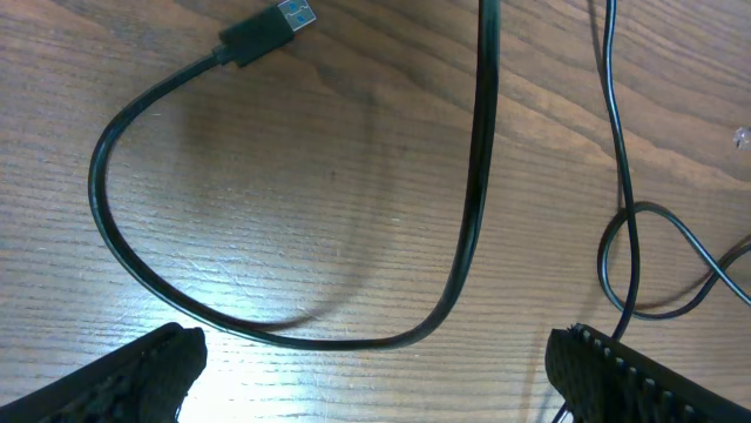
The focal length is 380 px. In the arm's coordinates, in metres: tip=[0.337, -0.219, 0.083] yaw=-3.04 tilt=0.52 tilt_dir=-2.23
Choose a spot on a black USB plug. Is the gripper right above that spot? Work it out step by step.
Black USB plug: pixel (254, 37)
Going straight down, the gripper lands at: (304, 266)
Offset right in the image ≈ -0.022 m
Offset up in the image ≈ 0.100 m
Image right, in the arm's axes = (cos(yaw), sin(yaw)) = (cos(-3.04), sin(-3.04)) = (-0.995, -0.101)
Image up, in the arm's axes = (-sin(yaw), cos(yaw)) = (0.101, -0.995)
Move = offset right × image right + offset up × image up = -0.022 × (-0.995, -0.101) + 0.100 × (0.101, -0.995) = (0.032, -0.097) m
New position = tip + move = (0.337, -0.219) + (0.032, -0.097) = (0.369, -0.316) m
Distance to move = √(0.032² + (-0.097)²) = 0.102 m
Lined up (within 0.02 m)? 0.102 ≥ 0.02, so no
